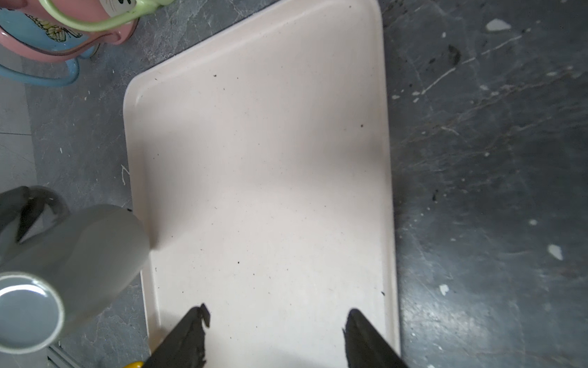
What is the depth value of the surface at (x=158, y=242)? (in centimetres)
26.1 cm
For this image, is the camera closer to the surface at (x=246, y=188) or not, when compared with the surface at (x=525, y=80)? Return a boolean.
false
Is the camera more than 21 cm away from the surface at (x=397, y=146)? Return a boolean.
false
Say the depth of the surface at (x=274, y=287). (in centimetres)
19.4 cm
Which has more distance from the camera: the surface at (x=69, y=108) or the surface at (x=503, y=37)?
the surface at (x=69, y=108)
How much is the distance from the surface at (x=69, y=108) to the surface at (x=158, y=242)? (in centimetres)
28.1 cm
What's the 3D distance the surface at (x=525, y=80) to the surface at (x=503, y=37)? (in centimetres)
2.2 cm
